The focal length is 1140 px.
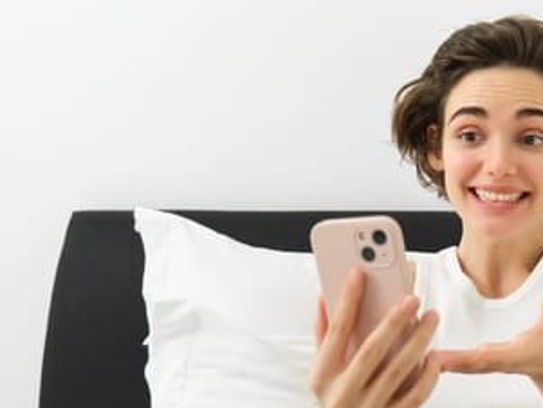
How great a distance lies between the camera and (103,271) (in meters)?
1.70

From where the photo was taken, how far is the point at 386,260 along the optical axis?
1.00m

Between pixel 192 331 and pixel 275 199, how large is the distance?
41 cm

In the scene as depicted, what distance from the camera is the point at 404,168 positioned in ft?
5.81

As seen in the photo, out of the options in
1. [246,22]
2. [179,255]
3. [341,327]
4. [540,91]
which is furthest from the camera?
[246,22]

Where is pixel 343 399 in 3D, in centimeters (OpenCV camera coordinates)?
(6, 17, 102)

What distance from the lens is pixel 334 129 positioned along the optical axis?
5.91 feet

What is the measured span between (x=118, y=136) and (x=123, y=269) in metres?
0.26

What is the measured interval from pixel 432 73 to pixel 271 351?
39 centimetres

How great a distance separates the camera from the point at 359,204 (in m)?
1.80

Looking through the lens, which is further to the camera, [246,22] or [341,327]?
[246,22]

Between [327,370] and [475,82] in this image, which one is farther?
[475,82]

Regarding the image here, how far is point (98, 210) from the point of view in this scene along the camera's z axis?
1.81 meters

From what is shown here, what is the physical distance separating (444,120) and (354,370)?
47cm

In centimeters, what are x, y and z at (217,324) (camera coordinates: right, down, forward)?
(-6, 15, 145)

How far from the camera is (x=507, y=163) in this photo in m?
1.26

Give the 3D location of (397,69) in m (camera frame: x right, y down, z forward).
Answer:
(0.20, -0.21, 1.78)

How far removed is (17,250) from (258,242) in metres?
0.44

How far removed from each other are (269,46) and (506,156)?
0.64 m

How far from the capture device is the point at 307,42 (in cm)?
181

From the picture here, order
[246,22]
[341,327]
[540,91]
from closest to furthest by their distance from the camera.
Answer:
1. [341,327]
2. [540,91]
3. [246,22]

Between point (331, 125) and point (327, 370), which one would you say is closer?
point (327, 370)

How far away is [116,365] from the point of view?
1.66 metres
